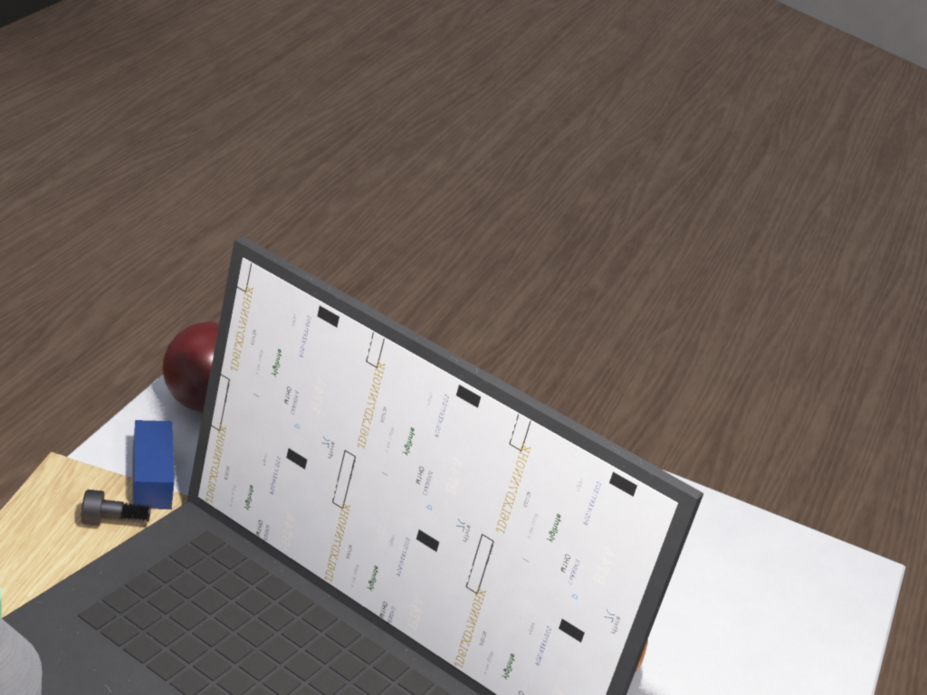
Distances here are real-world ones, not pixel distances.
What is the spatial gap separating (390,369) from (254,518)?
0.168 metres

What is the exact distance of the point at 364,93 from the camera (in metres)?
3.072

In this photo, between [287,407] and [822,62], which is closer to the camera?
[287,407]

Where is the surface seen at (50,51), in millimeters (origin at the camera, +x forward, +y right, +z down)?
(2970, -824, -591)

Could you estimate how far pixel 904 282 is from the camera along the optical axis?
9.219 ft

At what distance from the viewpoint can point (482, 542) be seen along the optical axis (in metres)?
0.862

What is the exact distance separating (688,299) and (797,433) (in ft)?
1.250

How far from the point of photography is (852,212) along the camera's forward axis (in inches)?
119.06

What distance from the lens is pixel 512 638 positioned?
0.870 metres

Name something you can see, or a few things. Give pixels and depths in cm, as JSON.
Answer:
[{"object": "block", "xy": [153, 463], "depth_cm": 100.2}]

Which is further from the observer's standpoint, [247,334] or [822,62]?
[822,62]

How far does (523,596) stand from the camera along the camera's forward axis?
2.808 ft

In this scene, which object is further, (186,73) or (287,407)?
(186,73)

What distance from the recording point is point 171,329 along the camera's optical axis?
225.1 centimetres

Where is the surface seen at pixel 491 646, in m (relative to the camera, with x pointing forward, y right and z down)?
(0.881, 0.016, 0.177)

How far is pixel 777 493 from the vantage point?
86.03 inches

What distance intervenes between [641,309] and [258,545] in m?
1.656

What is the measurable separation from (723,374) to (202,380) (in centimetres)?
150.3
